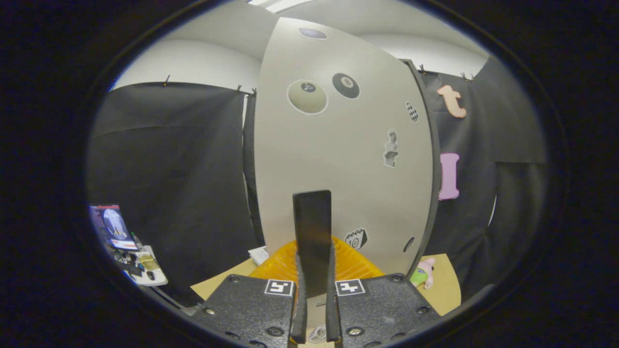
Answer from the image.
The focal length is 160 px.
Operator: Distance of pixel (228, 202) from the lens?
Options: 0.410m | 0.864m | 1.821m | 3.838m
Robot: 0.864m
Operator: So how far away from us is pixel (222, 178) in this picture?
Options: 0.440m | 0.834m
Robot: 0.834m
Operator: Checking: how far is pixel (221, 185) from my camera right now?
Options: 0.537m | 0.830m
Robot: 0.830m
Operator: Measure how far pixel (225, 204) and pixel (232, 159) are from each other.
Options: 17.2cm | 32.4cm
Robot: 32.4cm
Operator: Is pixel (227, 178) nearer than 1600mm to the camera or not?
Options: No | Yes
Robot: Yes
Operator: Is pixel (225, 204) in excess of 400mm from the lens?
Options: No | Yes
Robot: Yes
